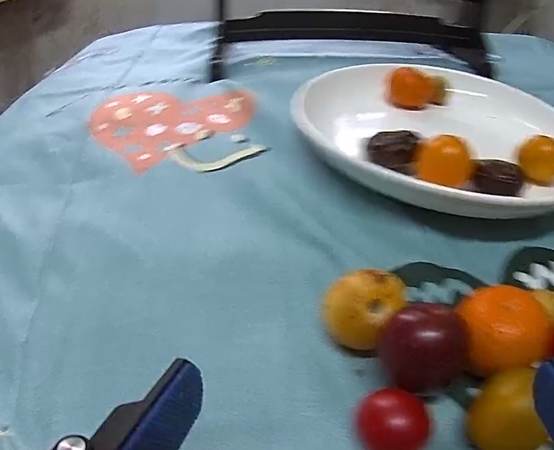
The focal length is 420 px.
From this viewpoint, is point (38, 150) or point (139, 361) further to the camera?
point (38, 150)

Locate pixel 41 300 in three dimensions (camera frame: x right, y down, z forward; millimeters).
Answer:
(-139, 41, 210)

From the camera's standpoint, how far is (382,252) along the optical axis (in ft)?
0.765

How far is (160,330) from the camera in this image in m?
0.197

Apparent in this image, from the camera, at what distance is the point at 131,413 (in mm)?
86

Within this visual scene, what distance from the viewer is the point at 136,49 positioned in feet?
1.834

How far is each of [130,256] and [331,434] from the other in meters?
0.151

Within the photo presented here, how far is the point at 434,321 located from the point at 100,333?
0.161m

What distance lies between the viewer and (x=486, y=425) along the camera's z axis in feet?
0.426

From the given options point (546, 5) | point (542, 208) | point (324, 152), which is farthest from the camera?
point (546, 5)

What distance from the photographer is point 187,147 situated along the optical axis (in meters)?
0.322

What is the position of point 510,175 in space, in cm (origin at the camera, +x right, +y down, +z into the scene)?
(15.2, -3.5, 24.2)

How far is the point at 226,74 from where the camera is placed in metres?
0.455

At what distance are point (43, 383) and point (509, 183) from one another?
29.5 centimetres

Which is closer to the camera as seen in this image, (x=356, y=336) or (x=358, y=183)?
(x=356, y=336)

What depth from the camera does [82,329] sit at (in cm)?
19.7

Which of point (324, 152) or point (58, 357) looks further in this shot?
point (324, 152)

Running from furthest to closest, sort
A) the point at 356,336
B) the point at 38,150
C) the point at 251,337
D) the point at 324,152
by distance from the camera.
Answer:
the point at 38,150 → the point at 324,152 → the point at 251,337 → the point at 356,336

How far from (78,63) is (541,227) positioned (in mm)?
599

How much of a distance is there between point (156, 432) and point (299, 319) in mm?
120

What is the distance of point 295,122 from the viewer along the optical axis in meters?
0.353

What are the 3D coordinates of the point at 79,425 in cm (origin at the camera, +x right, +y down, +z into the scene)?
(-9.4, 8.6, 15.7)

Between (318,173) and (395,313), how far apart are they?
155mm
